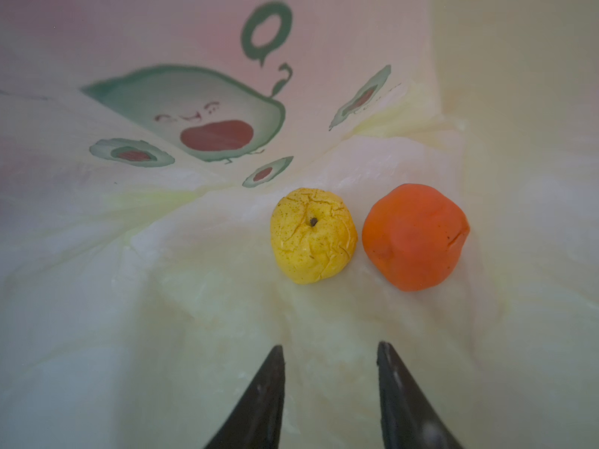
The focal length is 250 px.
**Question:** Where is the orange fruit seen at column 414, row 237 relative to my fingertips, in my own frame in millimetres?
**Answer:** right 57, then up 0, then forward 86

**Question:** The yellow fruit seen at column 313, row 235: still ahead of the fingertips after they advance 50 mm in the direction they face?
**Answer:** yes

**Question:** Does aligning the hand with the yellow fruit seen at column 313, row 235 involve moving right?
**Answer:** no

